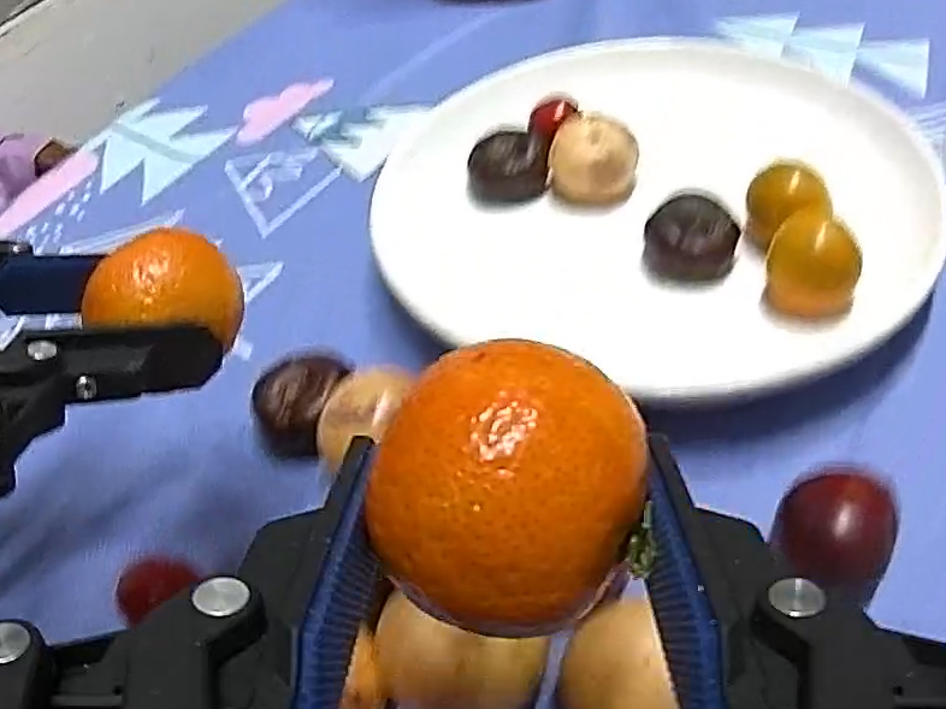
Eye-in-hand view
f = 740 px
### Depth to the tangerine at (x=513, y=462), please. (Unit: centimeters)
9.4 centimeters

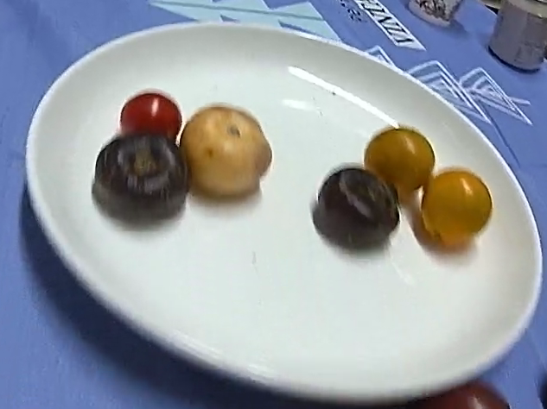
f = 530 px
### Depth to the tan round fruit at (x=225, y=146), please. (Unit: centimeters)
23.3 centimeters

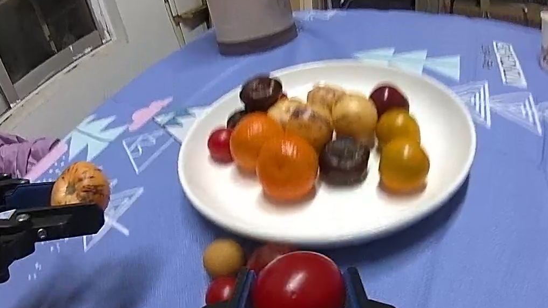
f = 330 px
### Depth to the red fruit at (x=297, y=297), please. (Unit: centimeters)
10.3 centimeters

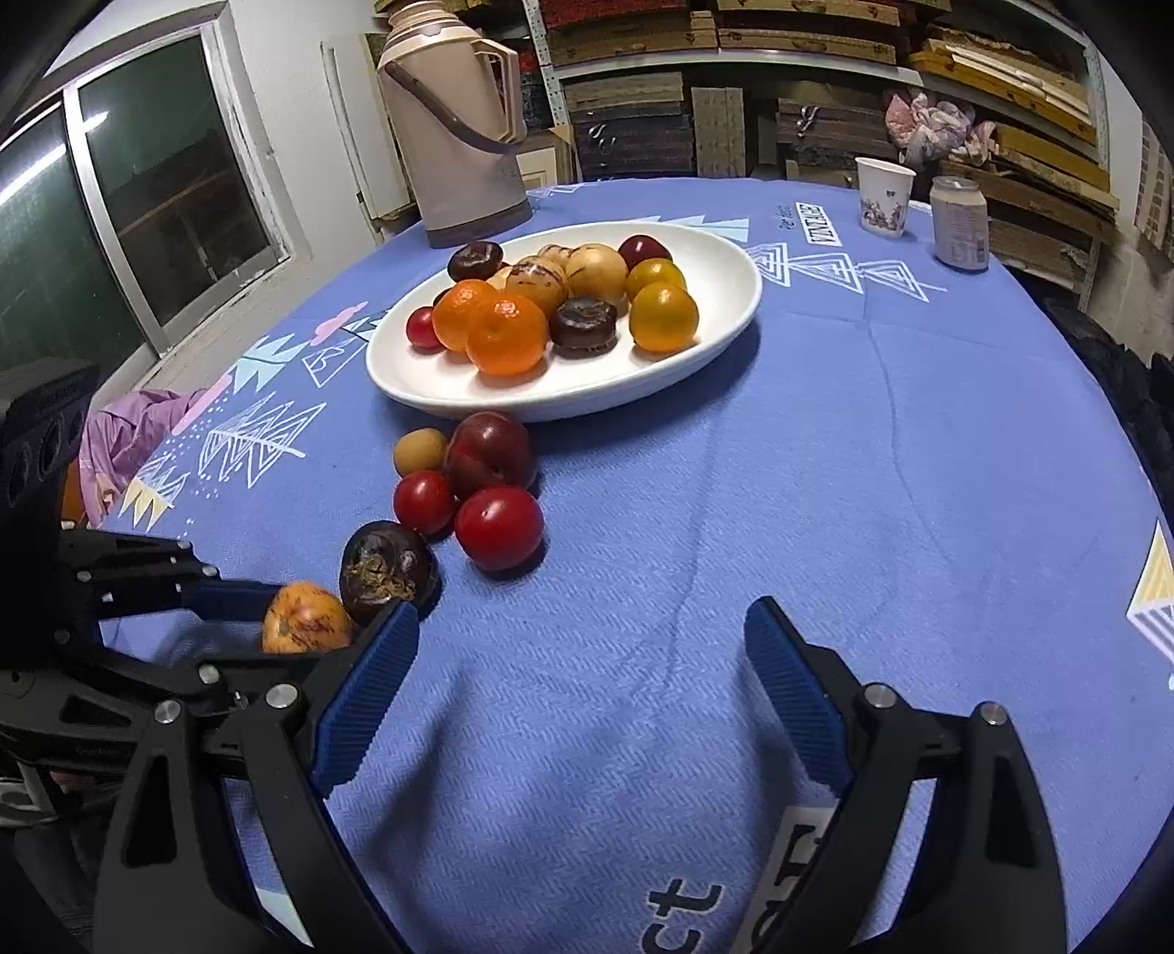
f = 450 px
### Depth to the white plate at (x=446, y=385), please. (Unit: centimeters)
26.2 centimeters

